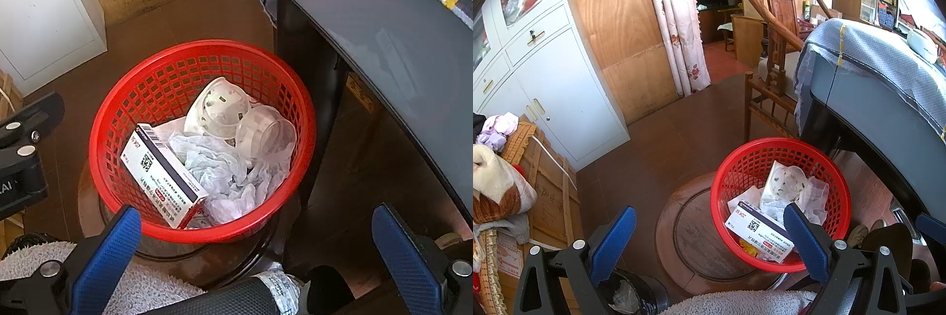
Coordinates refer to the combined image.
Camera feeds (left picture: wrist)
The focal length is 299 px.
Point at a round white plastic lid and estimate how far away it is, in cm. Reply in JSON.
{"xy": [218, 110], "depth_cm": 29.7}
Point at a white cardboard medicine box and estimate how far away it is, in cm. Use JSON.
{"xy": [165, 178], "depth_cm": 25.2}
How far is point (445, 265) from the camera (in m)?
0.07
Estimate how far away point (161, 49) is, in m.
1.16
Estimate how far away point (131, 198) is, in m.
0.26
